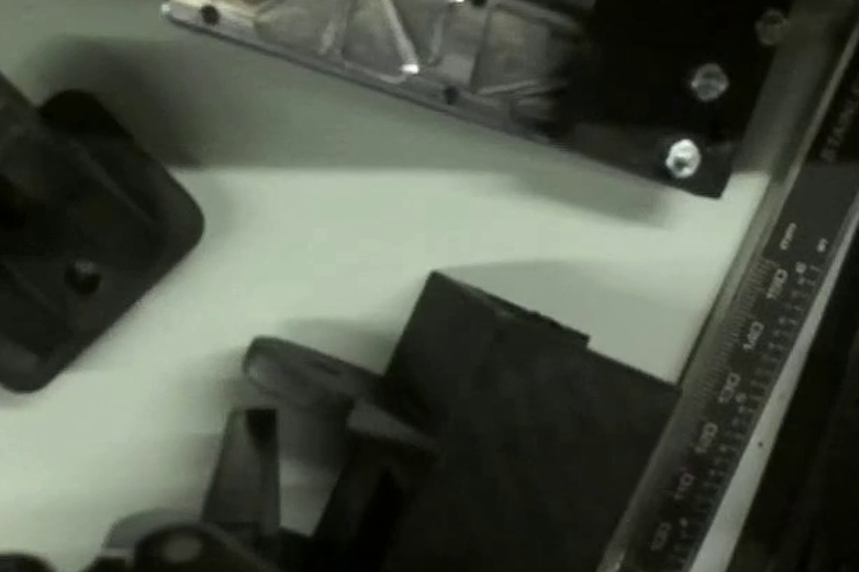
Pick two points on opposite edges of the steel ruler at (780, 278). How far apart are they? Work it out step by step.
Physical size ≈ 1.5 cm
Edges: (743, 262), (818, 296)
Size in the image = sqrt((818 - 743)^2 + (296 - 262)^2) = 82 px
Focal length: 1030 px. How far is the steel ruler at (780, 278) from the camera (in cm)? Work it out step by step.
Distance from the camera = focal length * physical size / size in the image = 1030 * 1.5 / 82 = 18.8 cm
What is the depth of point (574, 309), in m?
0.18
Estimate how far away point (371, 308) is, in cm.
17.4
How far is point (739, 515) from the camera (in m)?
0.19
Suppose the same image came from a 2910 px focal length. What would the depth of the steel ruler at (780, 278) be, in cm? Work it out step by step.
Distance from the camera = focal length * physical size / size in the image = 2910 * 1.5 / 82 = 53.2 cm
